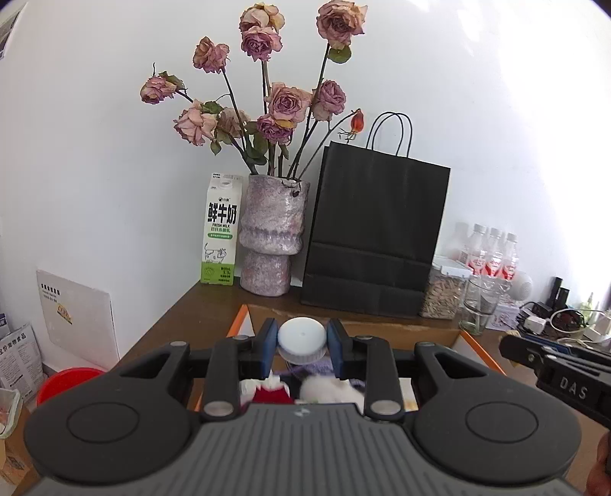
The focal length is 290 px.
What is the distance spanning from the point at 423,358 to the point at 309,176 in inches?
22.51

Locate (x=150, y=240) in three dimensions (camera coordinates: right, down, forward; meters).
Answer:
(-0.409, -0.040, 0.689)

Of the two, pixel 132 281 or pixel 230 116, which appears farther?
pixel 132 281

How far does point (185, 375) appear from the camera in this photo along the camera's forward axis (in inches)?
3.31

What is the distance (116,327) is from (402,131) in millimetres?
995

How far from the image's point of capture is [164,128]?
2.023ft

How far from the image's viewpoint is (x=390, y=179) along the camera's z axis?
0.535m

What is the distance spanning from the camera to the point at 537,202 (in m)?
0.614

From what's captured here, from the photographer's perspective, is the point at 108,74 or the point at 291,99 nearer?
the point at 291,99

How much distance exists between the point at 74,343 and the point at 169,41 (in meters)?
1.086

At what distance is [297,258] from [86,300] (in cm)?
73.6

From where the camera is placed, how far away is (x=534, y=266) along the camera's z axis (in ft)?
2.163

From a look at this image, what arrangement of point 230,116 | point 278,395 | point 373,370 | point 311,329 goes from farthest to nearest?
point 230,116 > point 278,395 > point 311,329 > point 373,370

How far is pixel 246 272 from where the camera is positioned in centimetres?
59.8

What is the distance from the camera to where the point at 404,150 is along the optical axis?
1.996ft

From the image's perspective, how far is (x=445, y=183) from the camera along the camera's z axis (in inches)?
19.97

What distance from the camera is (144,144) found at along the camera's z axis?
62.7cm

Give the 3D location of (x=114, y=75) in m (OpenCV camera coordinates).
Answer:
(-0.553, -0.527, 0.572)

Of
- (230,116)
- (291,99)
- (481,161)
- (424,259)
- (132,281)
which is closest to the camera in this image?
(291,99)

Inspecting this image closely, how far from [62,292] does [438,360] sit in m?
1.124

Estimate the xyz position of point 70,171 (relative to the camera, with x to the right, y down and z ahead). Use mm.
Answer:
(-732, -263, 646)

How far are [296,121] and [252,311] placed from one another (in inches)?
12.15
